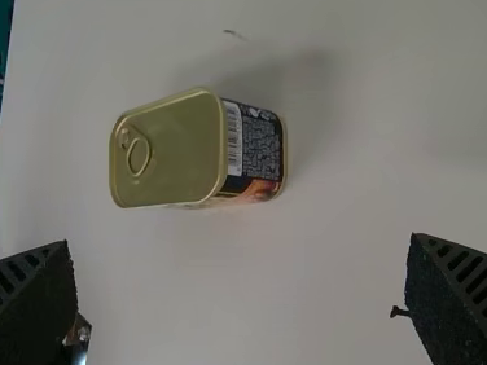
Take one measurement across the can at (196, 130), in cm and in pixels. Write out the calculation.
Physical span ≈ 5.9 cm
Endpoints: (196, 88), (198, 206)
Span in pixels = √((198 - 196)² + (206 - 88)²) = 118 px
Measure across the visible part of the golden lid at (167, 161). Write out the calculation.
Physical span ≈ 5.7 cm
Endpoints: (163, 98), (170, 203)
Span in pixels = √((170 - 163)² + (203 - 98)²) = 105 px
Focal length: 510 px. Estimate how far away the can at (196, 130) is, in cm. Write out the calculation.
Distance from the camera = focal length · physical span / span in pixels = 510 · 5.9 / 118 = 25.5 cm
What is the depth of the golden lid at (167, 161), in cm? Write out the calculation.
Distance from the camera = focal length · physical span / span in pixels = 510 · 5.7 / 105 = 27.7 cm
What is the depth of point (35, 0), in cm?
49.7
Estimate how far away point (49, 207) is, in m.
0.479
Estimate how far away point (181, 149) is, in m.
0.263
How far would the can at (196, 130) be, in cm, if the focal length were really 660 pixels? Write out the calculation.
Distance from the camera = focal length · physical span / span in pixels = 660 · 5.9 / 118 = 33.0 cm
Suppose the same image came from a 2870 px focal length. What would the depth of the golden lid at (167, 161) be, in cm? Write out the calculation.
Distance from the camera = focal length · physical span / span in pixels = 2870 · 5.7 / 105 = 155.8 cm
